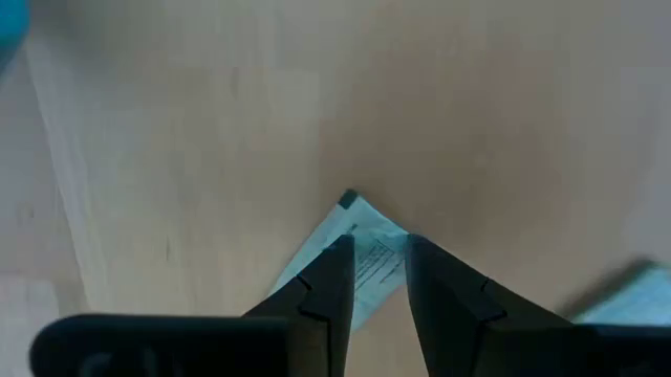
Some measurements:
How far away from the viewer does pixel 501,131 sit (cm)? Tell me briefly.
Maybe 10.4 cm.
Find the real distance, not the image one, between pixel 506,34 and pixel 255,119. Measure in cm. Answer in a sentence.
That's roughly 7.7 cm.
I want to know how far pixel 352,203 is from the packet near 377,258. Measure in cm. Answer in a sentence.
It comes to 2.1 cm.
